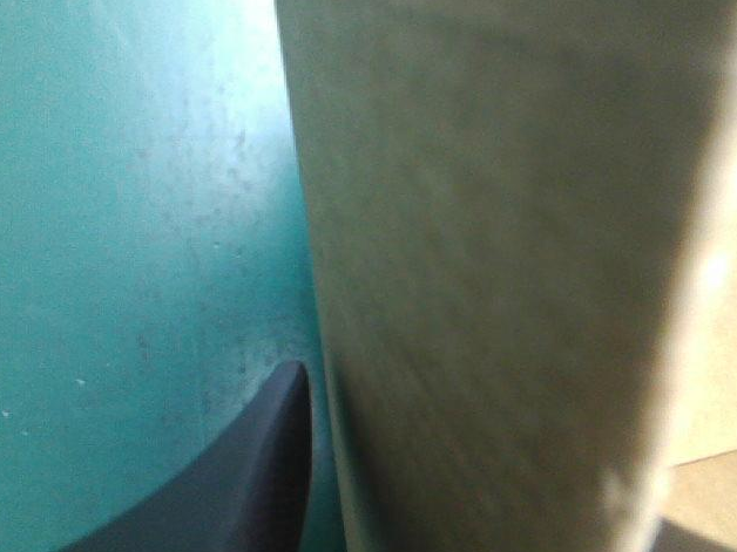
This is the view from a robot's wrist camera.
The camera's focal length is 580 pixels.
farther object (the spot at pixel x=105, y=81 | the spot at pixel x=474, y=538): spot at pixel x=105, y=81
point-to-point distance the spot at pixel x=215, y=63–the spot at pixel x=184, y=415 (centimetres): 14.2
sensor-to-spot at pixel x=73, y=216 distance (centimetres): 22.3
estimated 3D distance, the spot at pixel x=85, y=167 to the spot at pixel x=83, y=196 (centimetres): 1.1
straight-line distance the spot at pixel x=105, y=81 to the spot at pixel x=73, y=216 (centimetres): 5.3
